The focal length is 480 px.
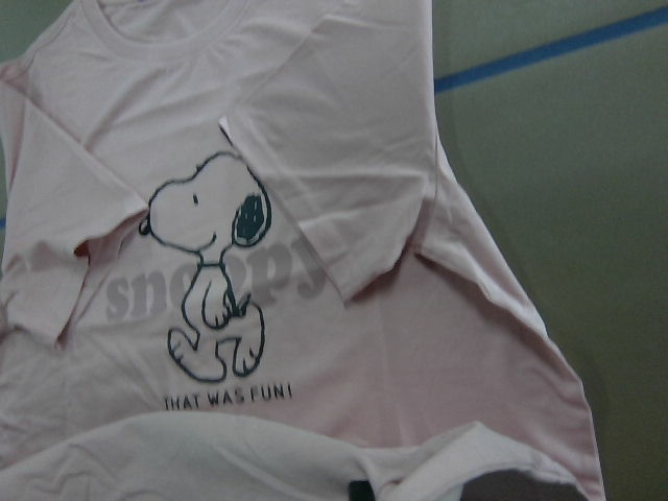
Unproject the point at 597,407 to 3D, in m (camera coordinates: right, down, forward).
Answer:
(0.151, 0.092, 0.278)

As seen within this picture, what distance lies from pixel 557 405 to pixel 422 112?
0.667 ft

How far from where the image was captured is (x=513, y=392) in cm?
29.4

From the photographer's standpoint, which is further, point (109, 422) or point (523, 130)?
point (109, 422)

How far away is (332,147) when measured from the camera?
348 millimetres

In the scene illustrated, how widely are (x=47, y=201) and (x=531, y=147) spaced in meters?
0.41

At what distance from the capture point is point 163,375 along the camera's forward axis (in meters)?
0.38

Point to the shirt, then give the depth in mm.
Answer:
(366, 344), 326 mm

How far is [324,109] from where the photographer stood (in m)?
0.35

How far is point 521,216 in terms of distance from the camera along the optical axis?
301 mm

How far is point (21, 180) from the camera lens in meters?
0.45

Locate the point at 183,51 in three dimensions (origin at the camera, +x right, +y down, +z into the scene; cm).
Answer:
(-12.7, -16.5, 40.2)

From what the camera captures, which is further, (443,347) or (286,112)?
(286,112)

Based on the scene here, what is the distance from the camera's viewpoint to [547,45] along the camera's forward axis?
30.4cm

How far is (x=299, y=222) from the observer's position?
1.152 ft

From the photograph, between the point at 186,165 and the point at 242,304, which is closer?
the point at 242,304

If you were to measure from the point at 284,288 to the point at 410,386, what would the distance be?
111mm

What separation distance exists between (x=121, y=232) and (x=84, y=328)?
89 millimetres
